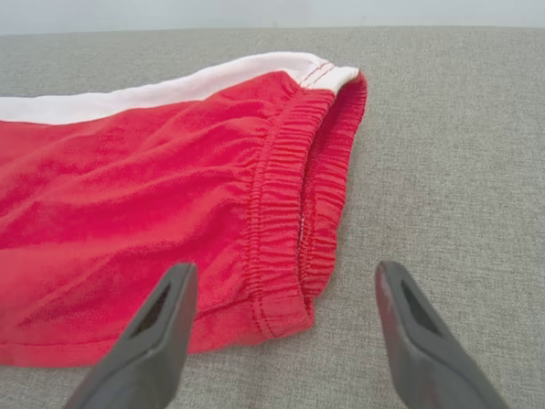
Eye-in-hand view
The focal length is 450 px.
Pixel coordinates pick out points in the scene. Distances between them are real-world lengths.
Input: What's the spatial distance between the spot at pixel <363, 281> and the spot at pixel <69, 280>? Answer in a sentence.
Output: distance from the spot at pixel <363, 281> to the spot at pixel <69, 280> is roughly 113 mm
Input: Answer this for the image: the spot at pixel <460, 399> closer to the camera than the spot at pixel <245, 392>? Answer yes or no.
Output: Yes
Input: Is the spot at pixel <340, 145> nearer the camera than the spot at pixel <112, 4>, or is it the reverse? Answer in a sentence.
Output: Weighing the spot at pixel <340, 145> against the spot at pixel <112, 4> for camera distance, the nearer is the spot at pixel <340, 145>.
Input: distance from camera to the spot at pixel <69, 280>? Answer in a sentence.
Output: In camera coordinates, the spot at pixel <69, 280> has a depth of 173 mm.
